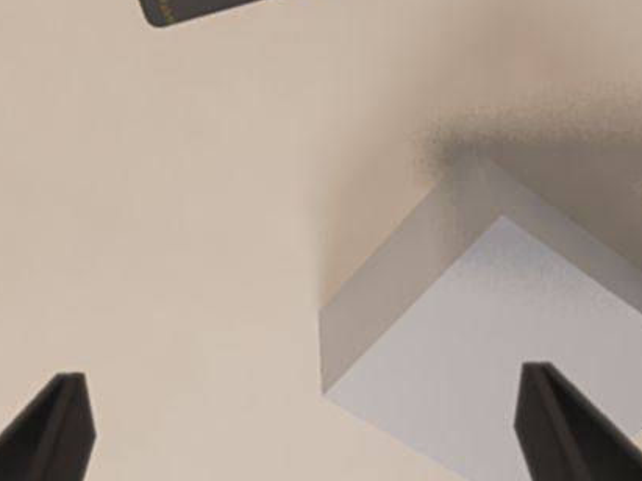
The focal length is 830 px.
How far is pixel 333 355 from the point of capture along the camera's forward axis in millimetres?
201

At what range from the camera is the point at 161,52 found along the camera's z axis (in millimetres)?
185

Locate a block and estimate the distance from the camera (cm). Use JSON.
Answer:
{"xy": [494, 311], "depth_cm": 18.3}

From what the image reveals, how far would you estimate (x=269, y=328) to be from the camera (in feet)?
0.742

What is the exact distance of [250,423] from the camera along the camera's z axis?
0.244 metres

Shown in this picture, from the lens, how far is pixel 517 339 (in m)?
0.188

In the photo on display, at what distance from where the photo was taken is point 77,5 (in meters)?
0.179

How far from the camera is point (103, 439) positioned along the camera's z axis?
245mm
